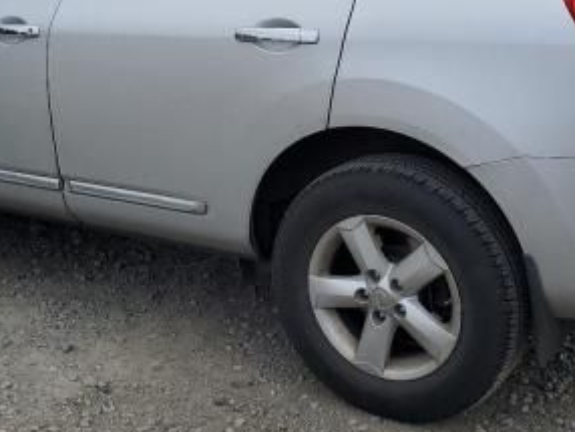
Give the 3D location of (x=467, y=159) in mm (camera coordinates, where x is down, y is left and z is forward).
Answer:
(-145, -460, 2700)

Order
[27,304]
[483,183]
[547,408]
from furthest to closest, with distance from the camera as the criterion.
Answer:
[27,304], [547,408], [483,183]

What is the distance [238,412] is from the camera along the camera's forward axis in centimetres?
318

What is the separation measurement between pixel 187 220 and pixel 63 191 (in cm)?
52

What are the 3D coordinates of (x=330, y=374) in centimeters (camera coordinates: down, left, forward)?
(46, -13, 313)

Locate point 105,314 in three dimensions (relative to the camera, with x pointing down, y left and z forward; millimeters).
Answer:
(351, 653, 3815)

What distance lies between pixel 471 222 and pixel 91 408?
1.29m

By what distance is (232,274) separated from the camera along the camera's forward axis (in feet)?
13.5

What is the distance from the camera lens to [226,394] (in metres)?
3.28

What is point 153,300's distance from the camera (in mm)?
3917

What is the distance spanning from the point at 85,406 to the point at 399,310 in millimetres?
1005

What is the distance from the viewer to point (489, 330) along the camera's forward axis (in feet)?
9.15

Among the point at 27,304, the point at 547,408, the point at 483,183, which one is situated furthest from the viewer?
the point at 27,304

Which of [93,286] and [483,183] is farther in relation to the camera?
[93,286]

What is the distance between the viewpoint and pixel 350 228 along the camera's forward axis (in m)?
2.95

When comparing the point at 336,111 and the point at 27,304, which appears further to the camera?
the point at 27,304

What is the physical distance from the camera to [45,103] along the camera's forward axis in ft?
11.3

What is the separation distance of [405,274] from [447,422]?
499mm

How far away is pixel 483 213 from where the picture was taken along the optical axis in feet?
9.02

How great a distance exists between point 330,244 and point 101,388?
885 mm

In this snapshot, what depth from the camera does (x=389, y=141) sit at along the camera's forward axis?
2908 millimetres

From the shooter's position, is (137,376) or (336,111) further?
(137,376)

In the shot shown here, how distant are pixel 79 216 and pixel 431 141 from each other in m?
1.38
